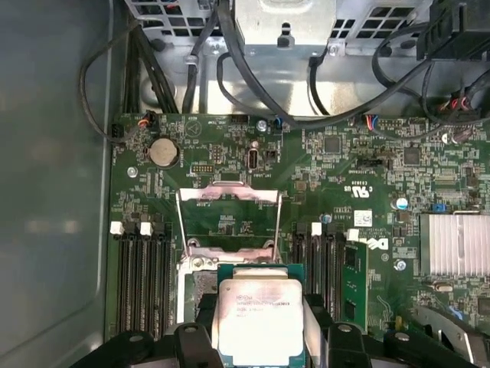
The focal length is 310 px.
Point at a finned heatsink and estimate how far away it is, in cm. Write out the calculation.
Position in the image: (455, 244)
Opposite edges: (458, 215), (458, 274)
Size in pixels = 274 - 215 = 59 px
True size: about 4.1 cm
Distance = focal length * true size / size in pixels = 310 * 4.1 / 59 = 21.5 cm
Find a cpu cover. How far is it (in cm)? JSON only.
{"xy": [207, 193], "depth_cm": 22.0}
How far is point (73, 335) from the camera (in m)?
0.183
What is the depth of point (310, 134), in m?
0.223
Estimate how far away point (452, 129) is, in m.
0.220
